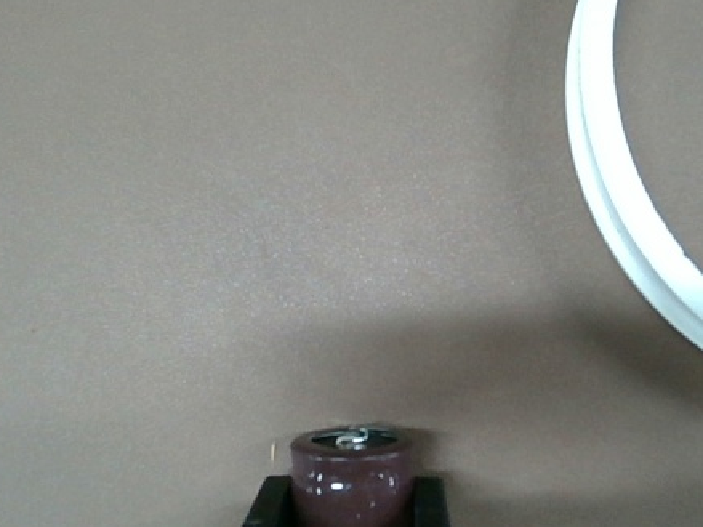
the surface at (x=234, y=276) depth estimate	17 centimetres.
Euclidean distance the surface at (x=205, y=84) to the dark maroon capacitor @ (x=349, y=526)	12 centimetres.
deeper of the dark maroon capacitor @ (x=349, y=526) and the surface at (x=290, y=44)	The surface at (x=290, y=44).
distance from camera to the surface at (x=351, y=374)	17 centimetres.
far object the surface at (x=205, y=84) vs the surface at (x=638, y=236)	The surface at (x=205, y=84).
